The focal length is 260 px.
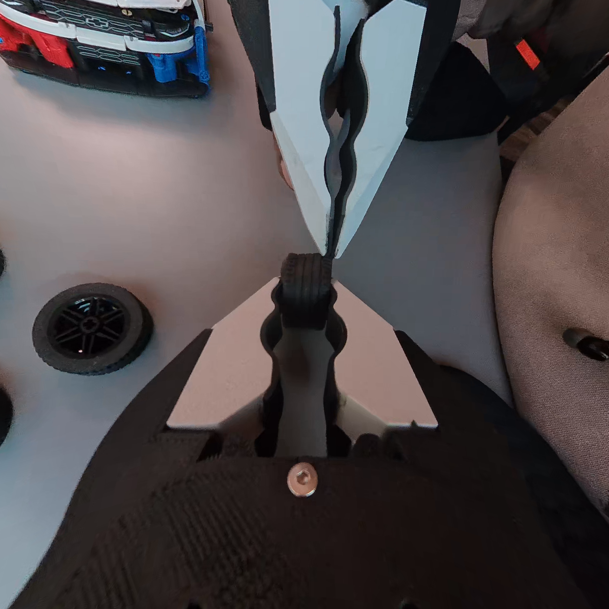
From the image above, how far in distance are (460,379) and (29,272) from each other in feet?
0.807

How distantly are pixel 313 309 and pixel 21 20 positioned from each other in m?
0.226

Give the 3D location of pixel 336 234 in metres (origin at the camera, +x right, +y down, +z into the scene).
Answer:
(0.015, -0.034, 0.123)

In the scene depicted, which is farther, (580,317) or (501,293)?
(501,293)

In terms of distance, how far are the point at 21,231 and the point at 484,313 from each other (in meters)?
0.303

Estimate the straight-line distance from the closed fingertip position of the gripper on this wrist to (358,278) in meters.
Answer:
0.049

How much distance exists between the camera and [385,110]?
0.108 m

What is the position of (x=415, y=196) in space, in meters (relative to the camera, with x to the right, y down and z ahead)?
(0.098, -0.095, 0.225)

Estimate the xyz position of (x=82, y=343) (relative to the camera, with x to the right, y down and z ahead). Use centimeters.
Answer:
(-10.0, 1.7, 11.6)

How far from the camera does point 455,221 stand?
229 millimetres

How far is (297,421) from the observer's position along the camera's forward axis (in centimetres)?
14.1

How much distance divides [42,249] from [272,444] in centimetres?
15.7

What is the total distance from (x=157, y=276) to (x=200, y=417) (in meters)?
0.107

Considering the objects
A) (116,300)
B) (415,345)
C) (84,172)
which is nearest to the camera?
(415,345)

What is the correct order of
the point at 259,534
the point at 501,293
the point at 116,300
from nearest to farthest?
the point at 259,534 → the point at 116,300 → the point at 501,293

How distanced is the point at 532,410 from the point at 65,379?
10.58 inches

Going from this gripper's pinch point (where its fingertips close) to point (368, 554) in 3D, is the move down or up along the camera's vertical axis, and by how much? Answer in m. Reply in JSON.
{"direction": "down", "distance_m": 0.055}

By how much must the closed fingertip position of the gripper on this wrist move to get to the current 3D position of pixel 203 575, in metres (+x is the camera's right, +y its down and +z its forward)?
(-0.015, 0.056, -0.114)

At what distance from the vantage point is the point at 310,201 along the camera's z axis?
0.116 metres

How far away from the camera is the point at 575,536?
14.3cm

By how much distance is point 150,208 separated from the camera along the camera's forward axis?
6.14 inches

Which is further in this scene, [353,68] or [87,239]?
[87,239]

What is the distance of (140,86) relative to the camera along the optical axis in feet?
0.572

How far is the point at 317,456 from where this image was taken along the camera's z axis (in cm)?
13.9

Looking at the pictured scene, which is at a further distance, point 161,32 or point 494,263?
point 494,263

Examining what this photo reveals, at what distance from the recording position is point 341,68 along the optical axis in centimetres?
13.1

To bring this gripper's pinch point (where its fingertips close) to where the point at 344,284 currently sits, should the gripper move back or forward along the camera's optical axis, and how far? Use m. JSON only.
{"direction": "forward", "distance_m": 0.025}
